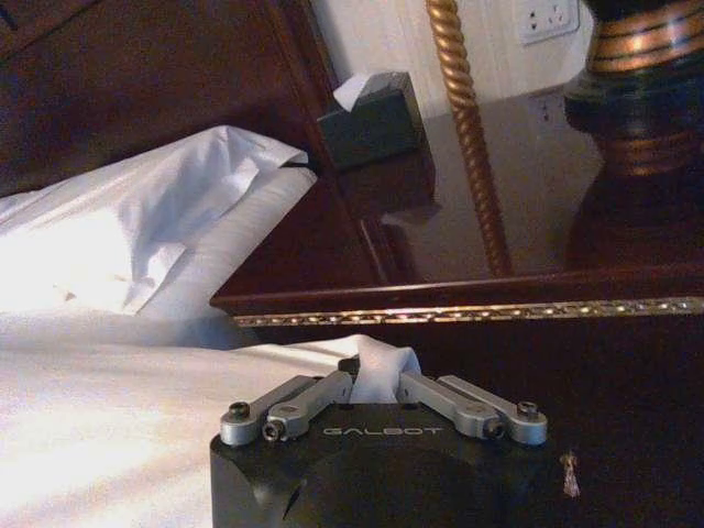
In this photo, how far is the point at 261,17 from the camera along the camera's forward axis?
0.714m

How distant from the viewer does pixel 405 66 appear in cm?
83.6

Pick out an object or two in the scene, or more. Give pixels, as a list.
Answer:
- nightstand [495, 243]
- tissue box [369, 116]

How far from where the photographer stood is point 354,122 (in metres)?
0.654
